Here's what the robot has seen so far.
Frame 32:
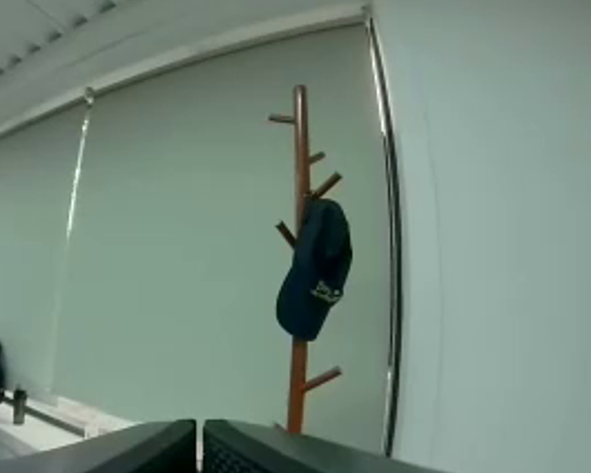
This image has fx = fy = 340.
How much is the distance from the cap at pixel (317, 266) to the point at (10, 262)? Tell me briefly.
That's roughly 2.26 meters.

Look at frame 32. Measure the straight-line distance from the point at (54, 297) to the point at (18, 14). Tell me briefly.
They're about 1.85 meters apart.

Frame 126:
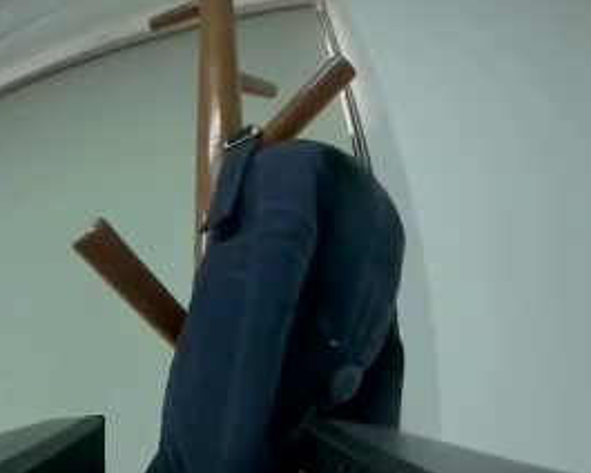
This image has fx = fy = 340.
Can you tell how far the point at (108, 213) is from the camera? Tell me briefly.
Its depth is about 0.81 meters.

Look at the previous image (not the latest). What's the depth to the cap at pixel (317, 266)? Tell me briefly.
0.65 meters or so.

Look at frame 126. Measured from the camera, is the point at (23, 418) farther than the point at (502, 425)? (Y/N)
Y

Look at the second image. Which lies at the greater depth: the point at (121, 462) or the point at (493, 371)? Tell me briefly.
Farther: the point at (121, 462)

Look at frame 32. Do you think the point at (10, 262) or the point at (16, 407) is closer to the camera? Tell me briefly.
The point at (16, 407), by the look of it.

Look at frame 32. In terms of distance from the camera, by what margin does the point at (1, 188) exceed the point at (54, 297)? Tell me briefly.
Just about 0.29 meters.

